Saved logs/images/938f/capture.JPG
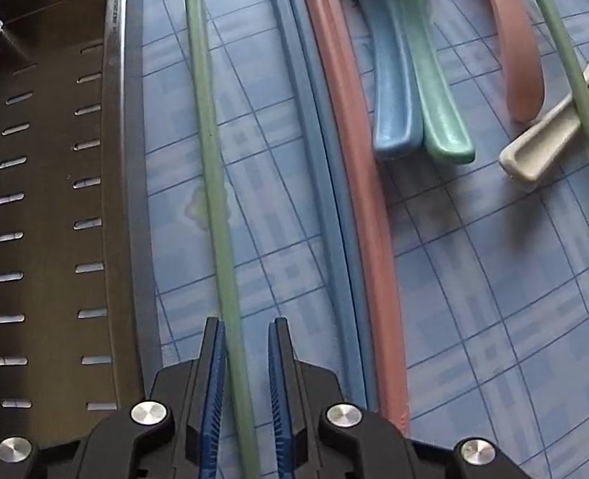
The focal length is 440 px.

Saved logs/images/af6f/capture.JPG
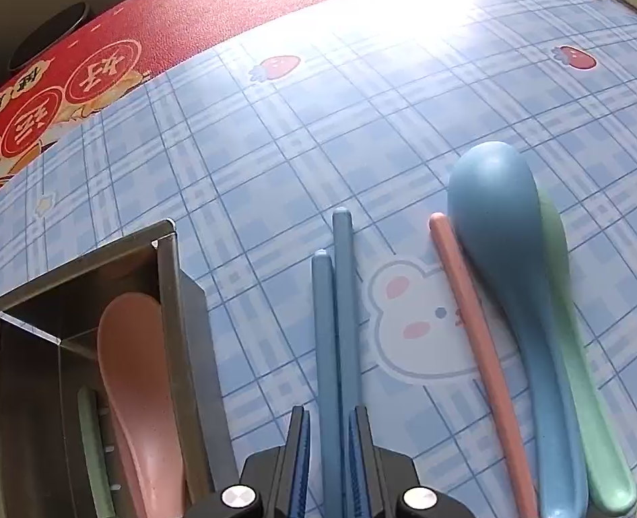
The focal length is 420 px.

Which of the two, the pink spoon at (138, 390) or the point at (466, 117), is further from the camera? the point at (466, 117)
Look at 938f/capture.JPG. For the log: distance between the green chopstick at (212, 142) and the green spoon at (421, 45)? 8.8 centimeters
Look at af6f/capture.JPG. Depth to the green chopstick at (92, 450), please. 13.5 centimeters
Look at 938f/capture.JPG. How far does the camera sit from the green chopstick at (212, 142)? 14.7 centimeters
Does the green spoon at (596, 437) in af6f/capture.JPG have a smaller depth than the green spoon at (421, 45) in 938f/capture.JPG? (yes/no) yes
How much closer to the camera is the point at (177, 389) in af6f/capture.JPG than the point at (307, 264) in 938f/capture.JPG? 3.5 centimeters
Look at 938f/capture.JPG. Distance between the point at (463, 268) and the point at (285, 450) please 8.9 centimeters
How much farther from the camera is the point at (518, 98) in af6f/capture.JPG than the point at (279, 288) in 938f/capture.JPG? 4.7 centimeters
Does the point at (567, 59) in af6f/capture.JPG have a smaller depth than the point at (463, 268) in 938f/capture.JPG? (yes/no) no
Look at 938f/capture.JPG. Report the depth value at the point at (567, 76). 14.5 centimeters
